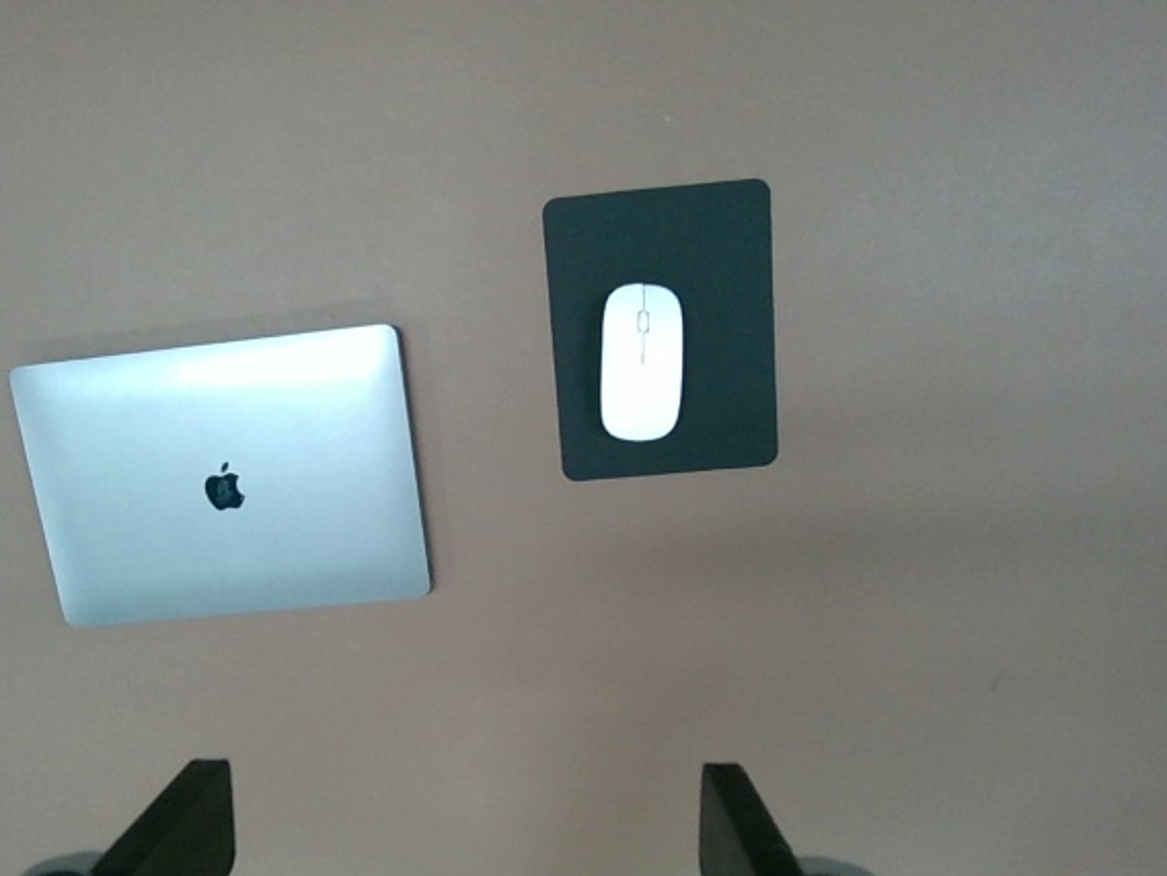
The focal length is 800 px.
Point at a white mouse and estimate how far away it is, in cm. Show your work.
Pixel: (644, 313)
Opposite edges: (642, 284), (642, 441)
Apparent span = 441 − 284 = 157 px
True span ≈ 11.3 cm
Depth = focal length × true span / apparent span = 800 × 11.3 / 157 = 57.6 cm
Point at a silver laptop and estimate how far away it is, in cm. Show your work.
Pixel: (224, 478)
Opposite edges: (37, 503), (412, 458)
Apparent span = √((412 − 37)² + (503 − 458)²) = 378 px
True span ≈ 30.6 cm
Depth = focal length × true span / apparent span = 800 × 30.6 / 378 = 64.8 cm
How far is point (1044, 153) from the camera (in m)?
0.560
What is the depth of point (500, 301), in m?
0.594
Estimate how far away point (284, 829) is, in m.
0.688
